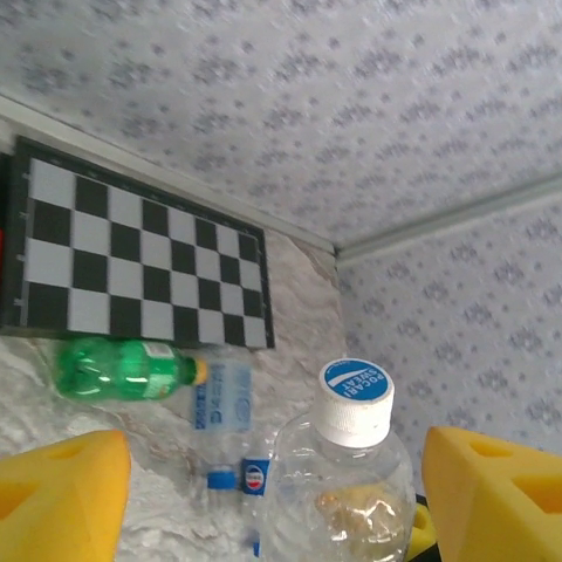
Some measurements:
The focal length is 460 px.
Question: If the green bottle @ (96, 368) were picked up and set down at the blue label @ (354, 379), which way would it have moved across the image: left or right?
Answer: Right.

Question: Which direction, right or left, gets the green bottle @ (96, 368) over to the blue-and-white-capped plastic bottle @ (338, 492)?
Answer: Right.

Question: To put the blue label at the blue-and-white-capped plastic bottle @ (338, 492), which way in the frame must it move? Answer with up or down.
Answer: Down.

